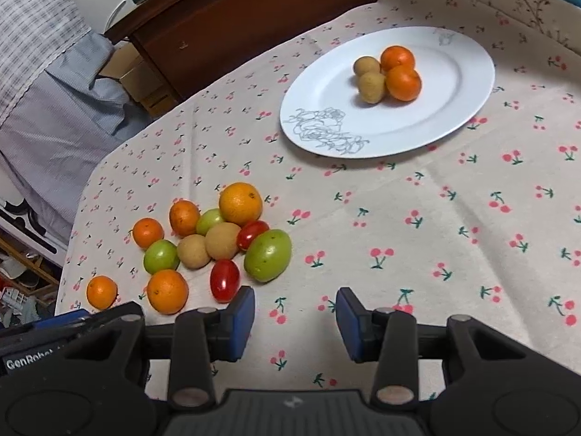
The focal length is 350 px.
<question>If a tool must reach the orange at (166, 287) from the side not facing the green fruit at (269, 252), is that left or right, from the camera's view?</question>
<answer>left</answer>
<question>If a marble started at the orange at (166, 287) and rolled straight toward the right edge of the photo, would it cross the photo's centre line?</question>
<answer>yes</answer>
